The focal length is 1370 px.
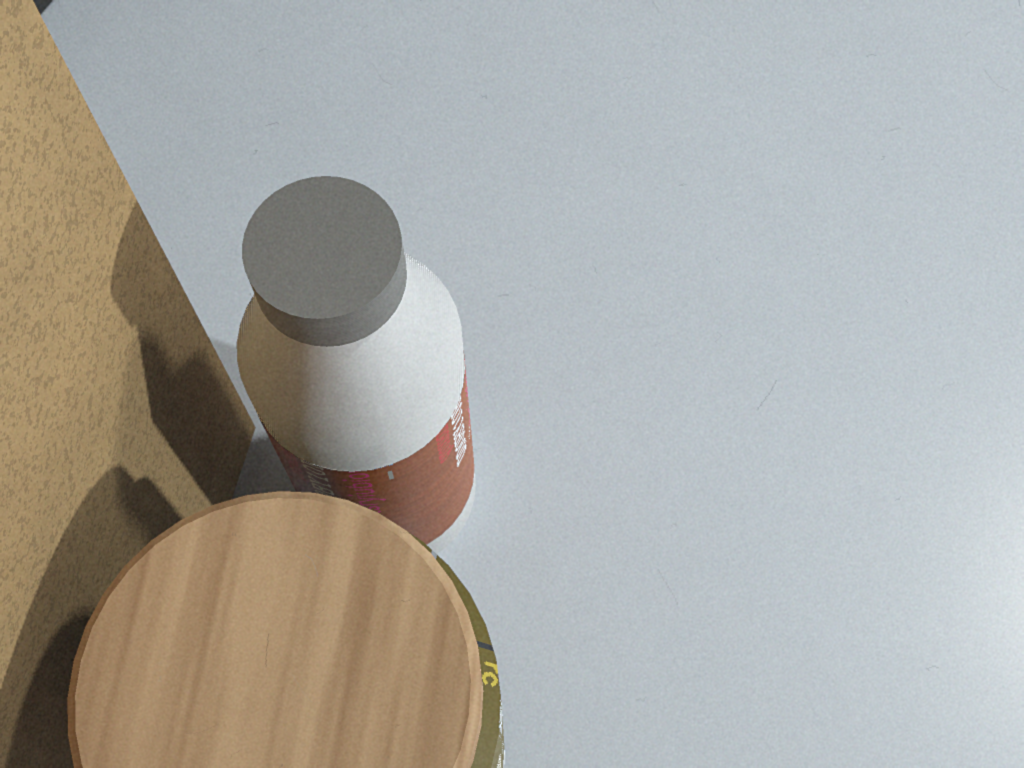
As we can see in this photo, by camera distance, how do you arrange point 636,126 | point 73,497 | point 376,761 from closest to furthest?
point 376,761 < point 73,497 < point 636,126

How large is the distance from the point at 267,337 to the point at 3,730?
0.305ft

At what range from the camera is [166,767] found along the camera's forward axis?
249 millimetres

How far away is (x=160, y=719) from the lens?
25.3cm

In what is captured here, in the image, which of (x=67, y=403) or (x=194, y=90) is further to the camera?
(x=194, y=90)

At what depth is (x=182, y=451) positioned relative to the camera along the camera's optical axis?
0.340 m

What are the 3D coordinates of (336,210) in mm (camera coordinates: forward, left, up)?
(259, 33, 33)

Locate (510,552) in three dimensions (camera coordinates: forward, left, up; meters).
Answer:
(0.388, 0.000, -0.048)

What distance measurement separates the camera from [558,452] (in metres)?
0.399

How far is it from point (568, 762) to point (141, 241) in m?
0.180

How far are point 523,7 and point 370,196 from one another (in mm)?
218

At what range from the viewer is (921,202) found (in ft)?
1.407

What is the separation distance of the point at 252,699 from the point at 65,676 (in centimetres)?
6.4

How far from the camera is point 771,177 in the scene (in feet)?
1.418

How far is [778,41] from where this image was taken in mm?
451

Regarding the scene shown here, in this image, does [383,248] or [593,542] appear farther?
[593,542]

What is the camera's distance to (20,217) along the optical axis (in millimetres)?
229
